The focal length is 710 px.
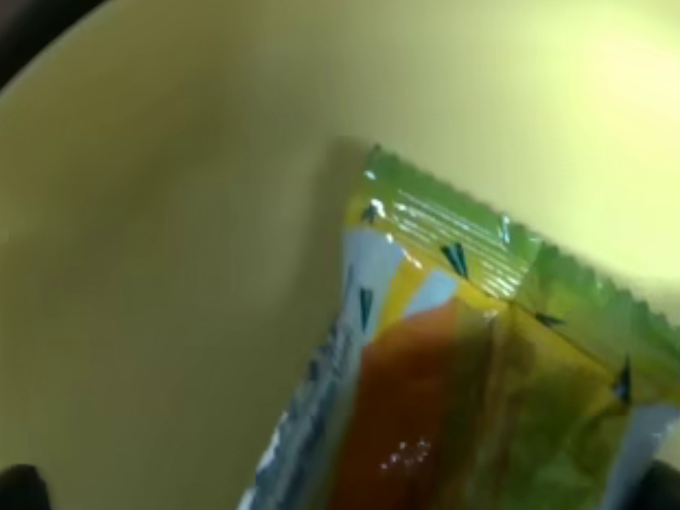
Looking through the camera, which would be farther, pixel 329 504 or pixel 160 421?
pixel 160 421

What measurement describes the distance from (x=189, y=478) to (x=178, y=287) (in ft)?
0.103

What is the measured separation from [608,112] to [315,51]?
0.149 feet

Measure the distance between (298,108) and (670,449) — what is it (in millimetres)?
75

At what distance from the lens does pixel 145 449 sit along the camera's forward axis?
119 millimetres

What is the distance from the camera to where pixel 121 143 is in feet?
0.381

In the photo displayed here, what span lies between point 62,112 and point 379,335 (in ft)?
0.205

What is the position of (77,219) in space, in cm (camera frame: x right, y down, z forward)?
(-4.4, -0.6, 11.9)

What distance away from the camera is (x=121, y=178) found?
0.387 ft

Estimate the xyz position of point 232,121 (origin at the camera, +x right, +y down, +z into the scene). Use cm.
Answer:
(-1.7, -2.2, 11.5)

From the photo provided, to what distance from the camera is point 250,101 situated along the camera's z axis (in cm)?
11.4

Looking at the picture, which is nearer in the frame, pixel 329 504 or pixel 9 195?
pixel 329 504

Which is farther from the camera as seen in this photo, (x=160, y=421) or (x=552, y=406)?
(x=160, y=421)

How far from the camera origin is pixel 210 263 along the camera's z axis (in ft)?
0.390

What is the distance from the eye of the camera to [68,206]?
11.8 centimetres

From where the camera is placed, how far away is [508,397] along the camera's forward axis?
9.4 centimetres

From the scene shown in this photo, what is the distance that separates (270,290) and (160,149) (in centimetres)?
2.9

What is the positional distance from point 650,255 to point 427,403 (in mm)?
41

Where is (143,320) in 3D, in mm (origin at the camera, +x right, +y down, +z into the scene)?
(-33, 11, 120)

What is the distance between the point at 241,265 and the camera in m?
0.118

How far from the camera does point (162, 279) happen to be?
120 millimetres
